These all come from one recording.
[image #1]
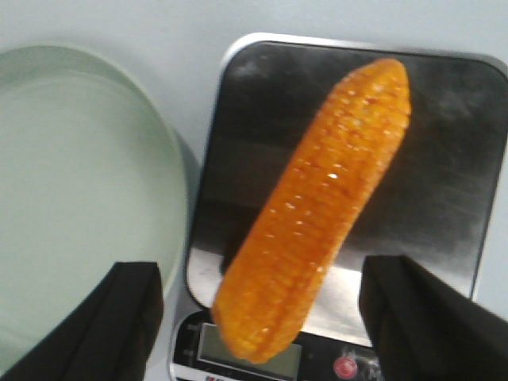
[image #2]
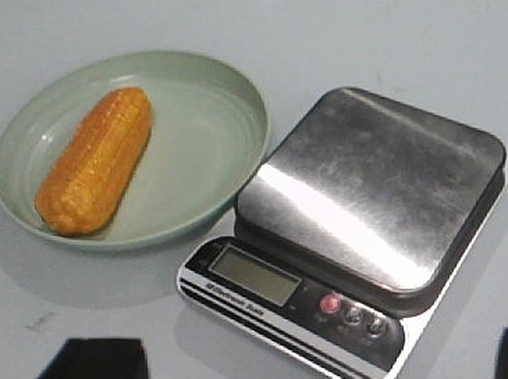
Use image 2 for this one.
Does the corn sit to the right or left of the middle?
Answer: left
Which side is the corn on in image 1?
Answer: right
